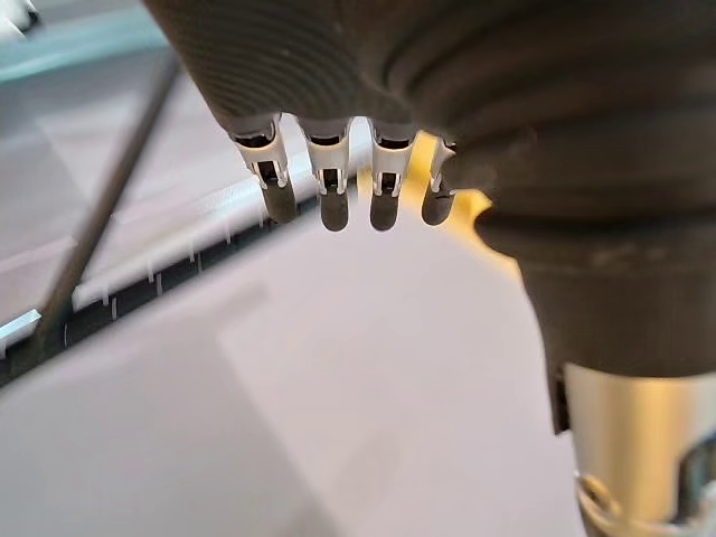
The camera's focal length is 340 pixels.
Operator: Now find how far the point at [495, 217] is from the point at [583, 293]. (Unit: inches)
Robot: 0.9 in
Operator: How much distance separates the camera from the point at [261, 145] (inches)?
Robot: 4.6 in
Operator: Tell me the distance between the camera and the point at [495, 217]. (Unit: inches)
Robot: 2.8 in
